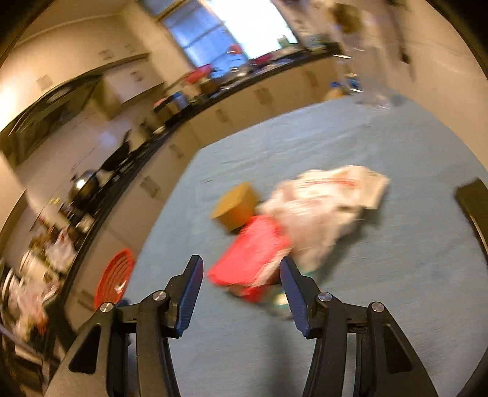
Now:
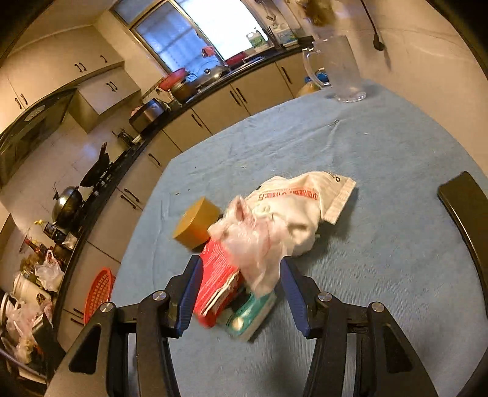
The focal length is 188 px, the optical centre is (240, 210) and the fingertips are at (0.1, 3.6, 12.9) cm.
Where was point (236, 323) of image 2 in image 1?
[279, 299]
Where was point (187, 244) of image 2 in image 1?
[226, 225]
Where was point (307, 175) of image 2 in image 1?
[346, 168]
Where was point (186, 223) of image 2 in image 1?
[229, 204]
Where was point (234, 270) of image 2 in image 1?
[281, 249]
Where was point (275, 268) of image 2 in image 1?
[318, 249]
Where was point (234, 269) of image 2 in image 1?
[281, 248]
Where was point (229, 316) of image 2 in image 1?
[273, 293]
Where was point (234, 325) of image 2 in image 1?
[278, 301]
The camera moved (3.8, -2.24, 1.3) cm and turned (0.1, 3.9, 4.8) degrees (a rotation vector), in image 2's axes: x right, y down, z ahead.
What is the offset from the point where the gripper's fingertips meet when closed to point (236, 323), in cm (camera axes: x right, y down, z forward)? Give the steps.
In image 1: (279, 299)
Lens distortion: too large to triangulate
Depth ~ 14.4 cm
Right of the camera ~ -0.4 cm
Down from the camera ~ 9.9 cm
From the fingertips = (right, down, depth) - fingertips = (-0.4, 9.9, 14.4) - (0.1, 3.6, 12.9) = (-0.5, 6.3, 1.5) cm
Would the fingertips close on that exact spot? no
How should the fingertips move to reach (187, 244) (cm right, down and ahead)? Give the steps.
In image 1: (226, 225)
Lens distortion: too large to triangulate
Depth ~ 25.3 cm
Right of the camera ~ -7.5 cm
Down from the camera ~ 4.8 cm
From the fingertips = (right, down, depth) - fingertips = (-7.5, 4.8, 25.3) - (0.1, 3.6, 12.9) = (-7.6, 1.2, 12.4) cm
Would the fingertips close on that exact spot? no
